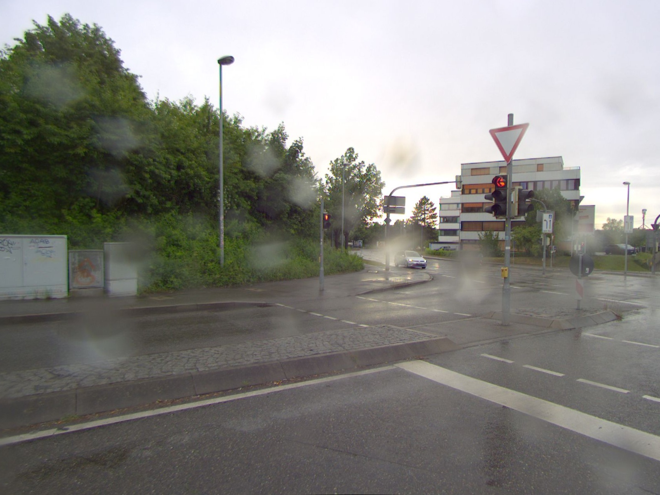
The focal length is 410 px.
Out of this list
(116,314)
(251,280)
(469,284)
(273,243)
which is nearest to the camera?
(116,314)

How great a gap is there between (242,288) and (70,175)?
665 cm

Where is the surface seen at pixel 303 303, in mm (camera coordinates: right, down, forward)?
(-715, 1488, 11333)

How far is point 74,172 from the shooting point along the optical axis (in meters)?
13.9

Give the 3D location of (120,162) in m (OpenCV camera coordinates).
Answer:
(-7.28, -2.84, 14.71)

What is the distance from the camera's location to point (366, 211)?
161 ft

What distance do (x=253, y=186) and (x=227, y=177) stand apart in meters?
2.13

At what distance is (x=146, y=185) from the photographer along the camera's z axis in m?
15.8

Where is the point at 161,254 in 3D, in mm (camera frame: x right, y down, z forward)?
(-5444, 225, 13567)

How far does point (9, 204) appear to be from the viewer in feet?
43.0

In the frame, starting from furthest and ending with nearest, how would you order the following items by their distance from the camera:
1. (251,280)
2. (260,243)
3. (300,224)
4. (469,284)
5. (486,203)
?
(300,224) → (260,243) → (469,284) → (251,280) → (486,203)

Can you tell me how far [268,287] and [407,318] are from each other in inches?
380

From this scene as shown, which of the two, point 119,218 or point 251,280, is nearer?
point 119,218

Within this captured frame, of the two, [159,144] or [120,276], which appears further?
[159,144]

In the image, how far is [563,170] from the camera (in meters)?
63.2

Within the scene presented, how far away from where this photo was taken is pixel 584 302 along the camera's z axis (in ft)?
32.1

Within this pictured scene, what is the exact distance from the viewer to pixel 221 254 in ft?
52.9

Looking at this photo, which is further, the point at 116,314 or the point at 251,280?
the point at 251,280

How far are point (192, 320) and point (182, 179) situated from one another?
6385 millimetres

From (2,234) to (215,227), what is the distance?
28.0ft

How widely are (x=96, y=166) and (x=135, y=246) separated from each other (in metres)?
2.97

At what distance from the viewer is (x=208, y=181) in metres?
18.4

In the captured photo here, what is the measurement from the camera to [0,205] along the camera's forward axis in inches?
504
